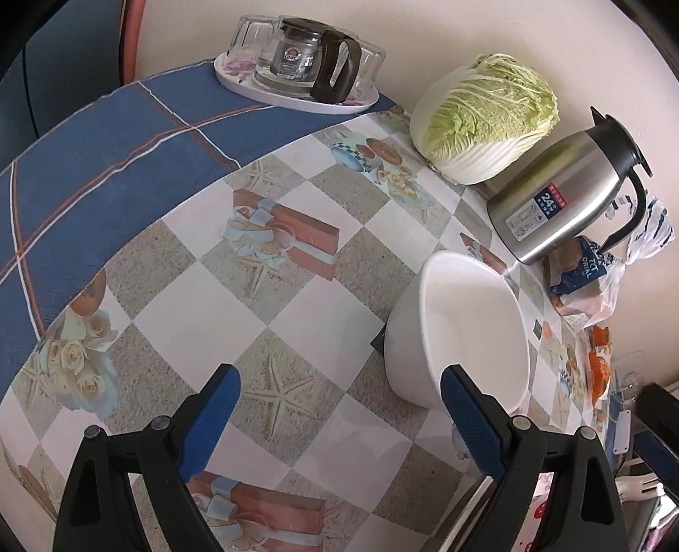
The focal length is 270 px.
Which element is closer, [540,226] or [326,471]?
[326,471]

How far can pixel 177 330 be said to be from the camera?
14.1 centimetres

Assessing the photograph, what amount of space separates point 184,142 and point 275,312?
0.641 ft

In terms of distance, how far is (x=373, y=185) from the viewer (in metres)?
0.271

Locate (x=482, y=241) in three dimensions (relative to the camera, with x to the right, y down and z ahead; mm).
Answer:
(186, -47, 312)

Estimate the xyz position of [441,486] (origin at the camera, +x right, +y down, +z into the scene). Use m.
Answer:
(0.081, 0.164, 0.151)

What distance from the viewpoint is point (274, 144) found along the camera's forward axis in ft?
0.805

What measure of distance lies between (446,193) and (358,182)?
140 mm

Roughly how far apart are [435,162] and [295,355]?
302 millimetres

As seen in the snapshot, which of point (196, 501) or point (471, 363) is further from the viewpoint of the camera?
point (471, 363)

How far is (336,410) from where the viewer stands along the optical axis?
0.511 feet

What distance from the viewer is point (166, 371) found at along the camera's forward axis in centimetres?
12.7

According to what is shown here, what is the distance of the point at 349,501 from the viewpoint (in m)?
0.128

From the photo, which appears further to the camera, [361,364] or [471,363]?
[471,363]

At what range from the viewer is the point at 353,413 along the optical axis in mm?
159

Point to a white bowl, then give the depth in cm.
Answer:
(467, 326), 21.2 cm

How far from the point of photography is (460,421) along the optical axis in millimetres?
83

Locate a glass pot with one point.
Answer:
(296,68)

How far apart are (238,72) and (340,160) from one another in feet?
0.765
